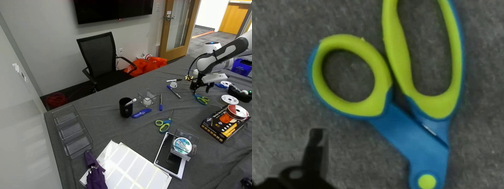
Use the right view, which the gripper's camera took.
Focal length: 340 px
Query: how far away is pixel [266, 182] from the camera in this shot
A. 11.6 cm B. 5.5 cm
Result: A. 11.6 cm
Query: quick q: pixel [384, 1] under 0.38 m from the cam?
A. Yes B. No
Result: A. Yes
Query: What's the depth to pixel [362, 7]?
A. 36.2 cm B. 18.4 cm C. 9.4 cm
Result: B. 18.4 cm
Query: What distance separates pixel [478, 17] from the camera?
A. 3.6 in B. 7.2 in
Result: B. 7.2 in
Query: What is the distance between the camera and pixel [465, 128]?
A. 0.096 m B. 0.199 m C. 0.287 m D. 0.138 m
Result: B. 0.199 m
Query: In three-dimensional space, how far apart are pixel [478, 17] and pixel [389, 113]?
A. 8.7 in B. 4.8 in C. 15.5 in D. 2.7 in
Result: D. 2.7 in
